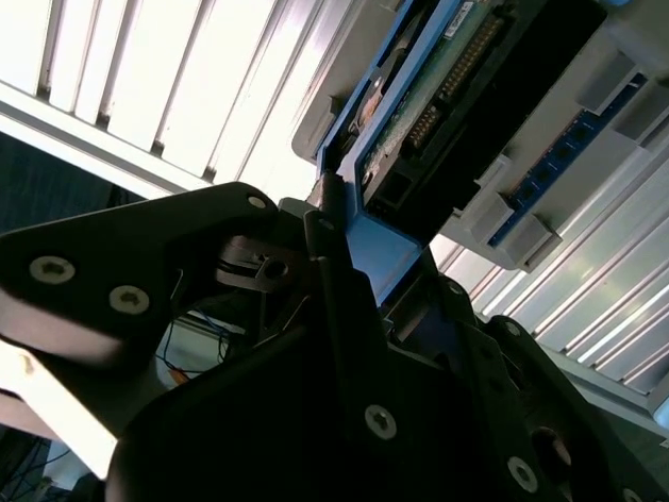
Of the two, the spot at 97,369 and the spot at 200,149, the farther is the spot at 200,149.
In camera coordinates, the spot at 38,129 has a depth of 11.6 inches.
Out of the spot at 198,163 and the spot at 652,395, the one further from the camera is the spot at 652,395.
